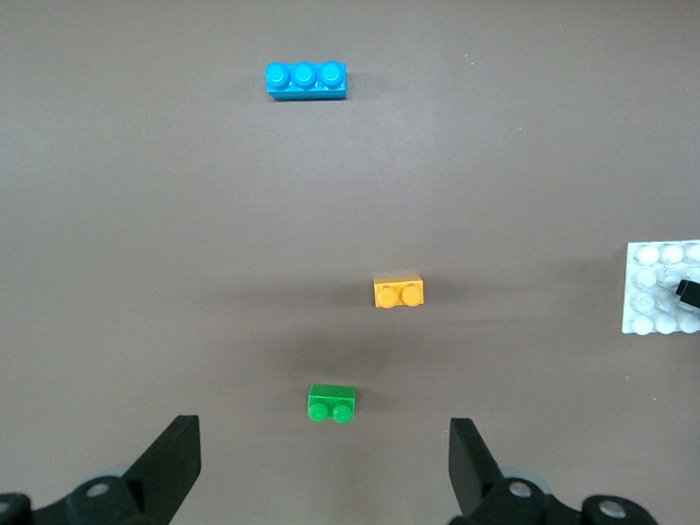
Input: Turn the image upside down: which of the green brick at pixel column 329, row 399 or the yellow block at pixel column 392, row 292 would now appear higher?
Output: The green brick.
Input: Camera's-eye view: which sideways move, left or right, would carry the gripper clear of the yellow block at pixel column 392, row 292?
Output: Left.
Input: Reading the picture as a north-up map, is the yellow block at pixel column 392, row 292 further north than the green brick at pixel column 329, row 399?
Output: Yes.
